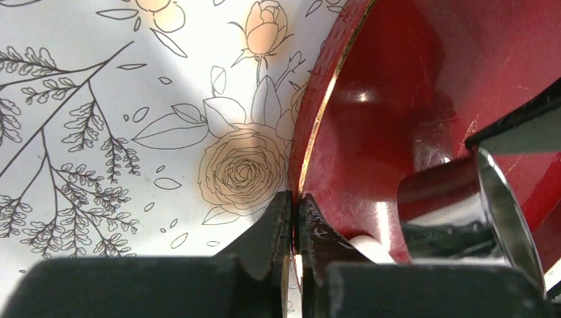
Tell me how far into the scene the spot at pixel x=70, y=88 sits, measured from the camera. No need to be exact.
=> 11 cm
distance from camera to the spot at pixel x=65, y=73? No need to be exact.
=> 10 cm
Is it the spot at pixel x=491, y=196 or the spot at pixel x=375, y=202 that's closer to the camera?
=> The spot at pixel x=491, y=196
